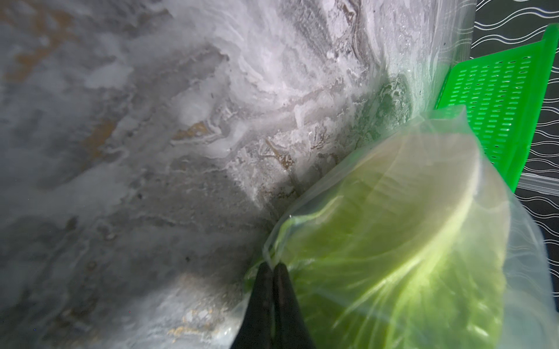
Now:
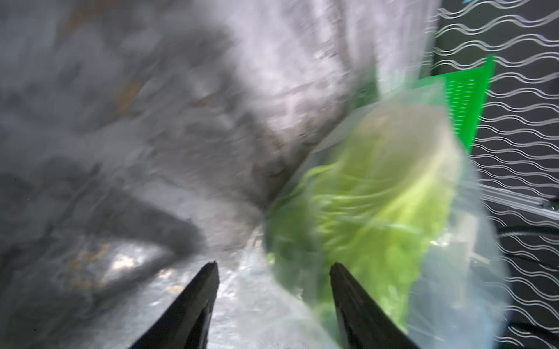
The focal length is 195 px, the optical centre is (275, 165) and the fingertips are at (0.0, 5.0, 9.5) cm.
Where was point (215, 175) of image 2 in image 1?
[214, 207]
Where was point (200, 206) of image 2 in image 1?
[199, 242]
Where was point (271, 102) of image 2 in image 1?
[275, 117]
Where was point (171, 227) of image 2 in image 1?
[167, 269]
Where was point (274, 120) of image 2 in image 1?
[280, 137]
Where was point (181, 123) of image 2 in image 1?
[167, 158]
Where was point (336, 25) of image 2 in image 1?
[352, 16]
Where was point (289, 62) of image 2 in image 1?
[295, 68]
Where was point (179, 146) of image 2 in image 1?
[168, 183]
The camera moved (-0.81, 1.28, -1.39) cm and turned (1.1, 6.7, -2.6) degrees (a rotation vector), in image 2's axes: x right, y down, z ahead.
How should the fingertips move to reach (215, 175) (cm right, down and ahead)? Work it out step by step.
Match in image 1: (214, 207)
Lens distortion: small
Corrected for the turn = (214, 207) rotated by (-1.1, -6.7, 2.6) degrees = (185, 209)
Disparity in y = 209 - 175 = 34 px
Pixels from centre = 209 - 165 = 44 px
Depth = (focal length * move down - pixels from centre * move ahead) / disparity = (195 * 1.28 - 44 * (-1.39)) / 34 = (249.6 - (-61.16)) / 34 = 310.76 / 34 = 9.1 cm
Right of the camera = (x - centre x) * depth / focal length = (215 - 275) * 9.1 / 195 = -2.8 cm
Down from the camera = (y - centre y) * depth / focal length = (175 - 165) * 9.1 / 195 = 0.5 cm
Offset = (right, down, depth) - fingertips = (-2.8, 0.5, 9.1) - (0.0, 5.0, 9.5) = (-2.8, -4.5, -0.4) cm
Is that point where the fingertips would close? no
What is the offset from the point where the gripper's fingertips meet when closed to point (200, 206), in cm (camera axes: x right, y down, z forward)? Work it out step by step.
Match in image 1: (199, 242)
Lens distortion: small
Corrected for the turn = (199, 242) rotated by (-1.1, -6.7, 2.6) degrees = (167, 247)
Disparity in y = 247 - 206 = 41 px
Pixels from centre = 247 - 165 = 82 px
Depth = (focal length * move down - pixels from centre * move ahead) / disparity = (195 * 1.28 - 82 * (-1.39)) / 41 = (249.6 - (-113.98)) / 41 = 363.58 / 41 = 8.9 cm
Right of the camera = (x - centre x) * depth / focal length = (200 - 275) * 8.9 / 195 = -3.4 cm
Down from the camera = (y - centre y) * depth / focal length = (206 - 165) * 8.9 / 195 = 1.9 cm
Offset = (right, down, depth) - fingertips = (-3.4, 1.9, 8.9) - (0.0, 5.0, 9.5) = (-3.4, -3.1, -0.6) cm
Is that point where the fingertips would close? no
